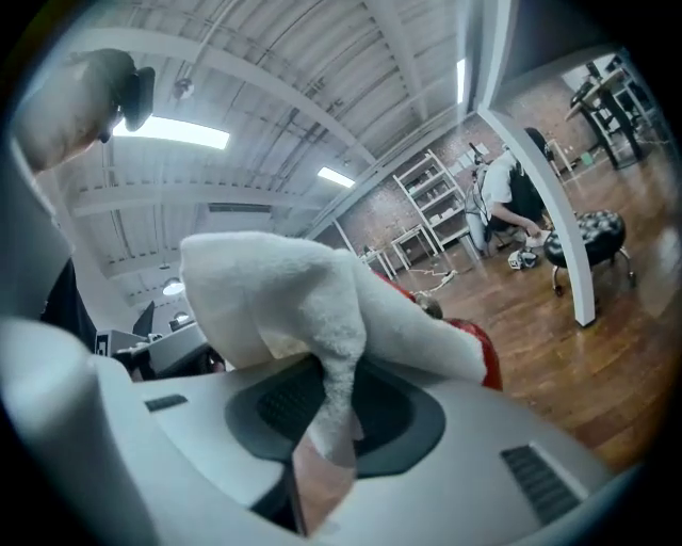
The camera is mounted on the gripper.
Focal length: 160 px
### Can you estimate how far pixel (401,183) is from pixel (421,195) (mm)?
694 mm

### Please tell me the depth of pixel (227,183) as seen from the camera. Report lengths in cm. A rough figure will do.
229 cm

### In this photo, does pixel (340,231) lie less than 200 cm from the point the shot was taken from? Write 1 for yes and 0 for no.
0

